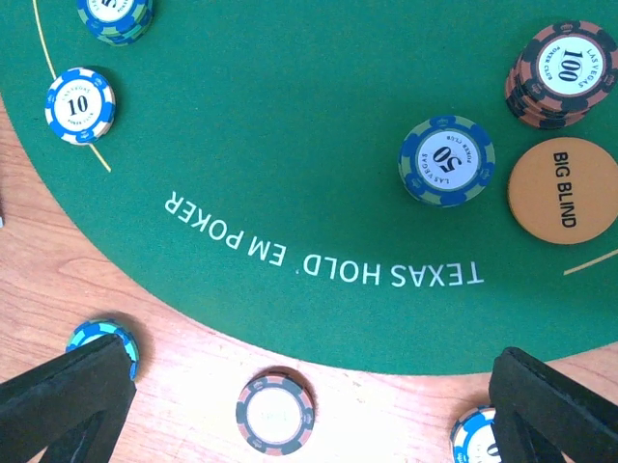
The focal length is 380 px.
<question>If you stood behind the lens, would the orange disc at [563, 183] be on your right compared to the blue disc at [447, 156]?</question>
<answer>Yes</answer>
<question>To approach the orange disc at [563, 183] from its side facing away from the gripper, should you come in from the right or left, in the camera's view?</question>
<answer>Right</answer>
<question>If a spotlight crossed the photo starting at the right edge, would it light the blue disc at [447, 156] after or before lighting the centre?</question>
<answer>Before</answer>
